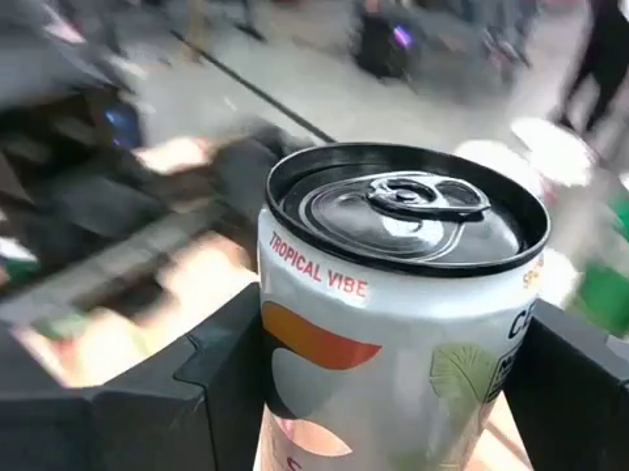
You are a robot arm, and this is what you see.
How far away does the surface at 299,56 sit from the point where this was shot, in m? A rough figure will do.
3.9m

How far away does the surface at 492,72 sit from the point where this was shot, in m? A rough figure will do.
3.3m

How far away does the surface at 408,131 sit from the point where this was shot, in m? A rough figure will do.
2.8m

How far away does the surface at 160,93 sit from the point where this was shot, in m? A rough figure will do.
3.2m

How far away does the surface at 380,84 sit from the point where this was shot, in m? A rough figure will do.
3.4m

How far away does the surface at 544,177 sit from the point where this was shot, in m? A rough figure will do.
0.3m

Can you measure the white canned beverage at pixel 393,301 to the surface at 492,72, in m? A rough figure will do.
3.8m

